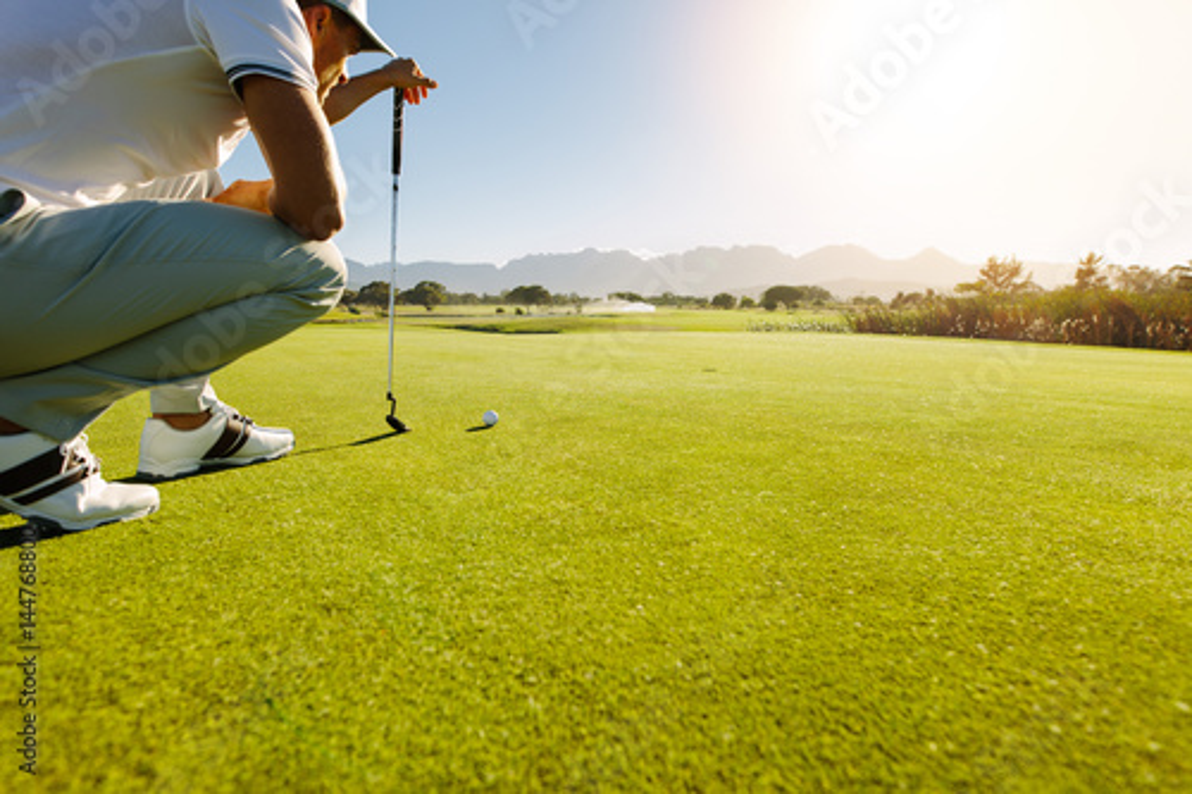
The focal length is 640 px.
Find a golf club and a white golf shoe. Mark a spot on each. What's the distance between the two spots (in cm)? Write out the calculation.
Golf club: at (394, 258), depth ≈ 155.2 cm
White golf shoe: at (208, 444), depth ≈ 125.4 cm
Offset in the image plane ≈ 51.0 cm
Depth offset = 155.2 - 125.4 = 29.8 cm
Total distance = √(offset in the image plane² + depth offset²) = √(51.0² + 29.8²) = 59.1 cm
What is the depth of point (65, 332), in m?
1.11
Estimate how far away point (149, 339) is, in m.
1.15
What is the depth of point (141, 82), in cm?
111.2
